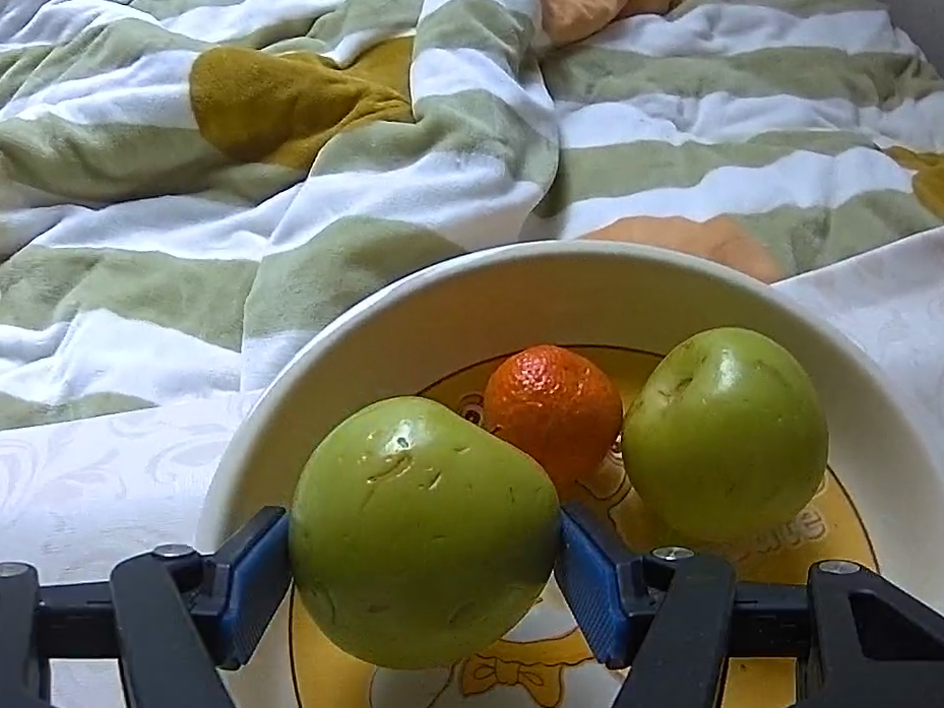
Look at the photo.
The green apple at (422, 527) is the target; the vertical direction the bowl at (433, 334) needs to travel in the image is down.
toward the bowl at (433, 334), the camera-relative depth direction for the green apple: farther
